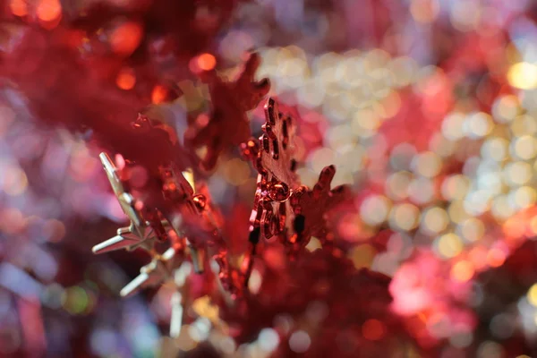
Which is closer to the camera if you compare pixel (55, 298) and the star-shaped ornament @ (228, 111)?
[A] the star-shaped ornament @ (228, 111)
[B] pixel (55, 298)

A

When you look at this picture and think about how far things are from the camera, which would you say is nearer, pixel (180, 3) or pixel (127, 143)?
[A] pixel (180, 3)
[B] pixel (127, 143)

B

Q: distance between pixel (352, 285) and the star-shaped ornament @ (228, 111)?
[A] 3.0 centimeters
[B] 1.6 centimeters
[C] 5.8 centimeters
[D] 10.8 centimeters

A

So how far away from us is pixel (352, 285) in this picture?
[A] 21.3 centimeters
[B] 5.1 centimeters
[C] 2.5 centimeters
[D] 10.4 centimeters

D

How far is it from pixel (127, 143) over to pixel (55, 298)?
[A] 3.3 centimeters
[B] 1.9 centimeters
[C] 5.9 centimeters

C

